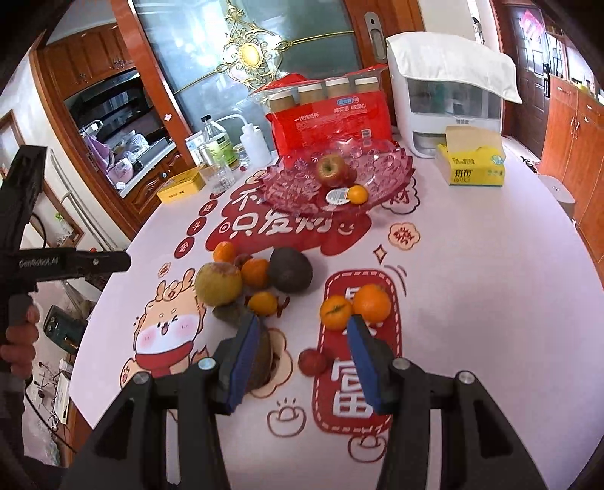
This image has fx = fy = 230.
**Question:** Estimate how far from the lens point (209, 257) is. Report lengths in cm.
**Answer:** 41.4

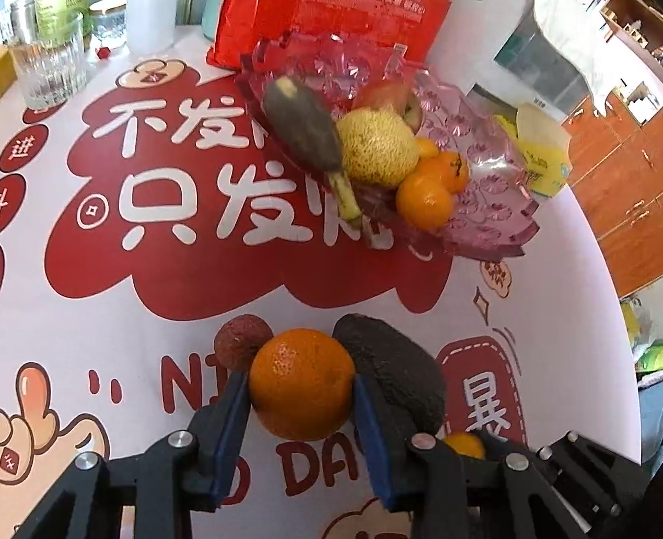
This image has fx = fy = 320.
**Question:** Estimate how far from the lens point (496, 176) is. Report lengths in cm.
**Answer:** 28.1

